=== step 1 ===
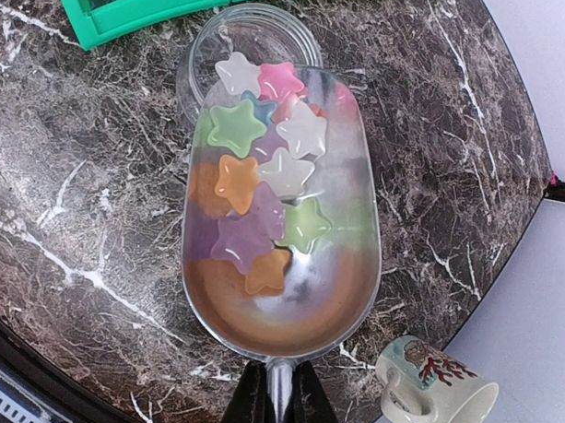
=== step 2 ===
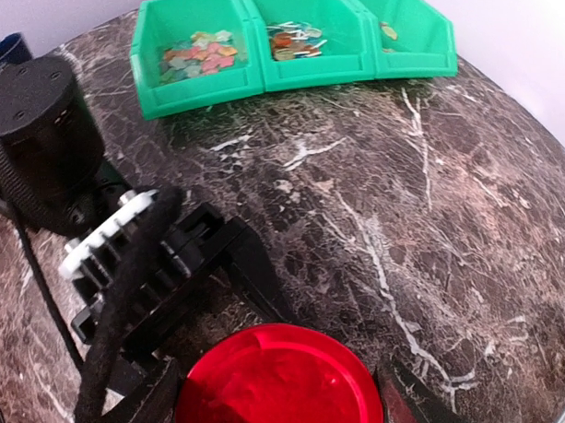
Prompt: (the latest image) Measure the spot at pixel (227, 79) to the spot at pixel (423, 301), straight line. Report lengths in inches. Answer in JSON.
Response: {"result_in": 10.3}

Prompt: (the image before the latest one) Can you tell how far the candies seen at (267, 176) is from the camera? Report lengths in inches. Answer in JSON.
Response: {"result_in": 3.9}

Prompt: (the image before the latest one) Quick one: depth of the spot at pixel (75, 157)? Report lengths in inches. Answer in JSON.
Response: {"result_in": 8.5}

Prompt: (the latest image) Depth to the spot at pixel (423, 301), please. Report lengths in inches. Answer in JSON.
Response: {"result_in": 8.8}

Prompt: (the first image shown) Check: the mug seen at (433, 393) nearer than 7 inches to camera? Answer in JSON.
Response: {"result": false}

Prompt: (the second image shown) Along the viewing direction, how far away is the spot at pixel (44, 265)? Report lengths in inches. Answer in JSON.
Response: {"result_in": 8.9}

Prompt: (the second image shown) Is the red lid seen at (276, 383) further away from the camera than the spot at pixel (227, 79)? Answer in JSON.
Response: {"result": false}

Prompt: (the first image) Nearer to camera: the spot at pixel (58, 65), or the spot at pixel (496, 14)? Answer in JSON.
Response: {"result": "spot at pixel (58, 65)"}

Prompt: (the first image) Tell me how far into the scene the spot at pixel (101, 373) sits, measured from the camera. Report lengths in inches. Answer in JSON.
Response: {"result_in": 9.8}

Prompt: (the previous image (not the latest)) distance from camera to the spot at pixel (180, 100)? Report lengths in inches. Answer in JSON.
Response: {"result_in": 9.3}

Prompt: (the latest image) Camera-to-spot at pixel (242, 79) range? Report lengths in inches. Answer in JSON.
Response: {"result_in": 11.1}

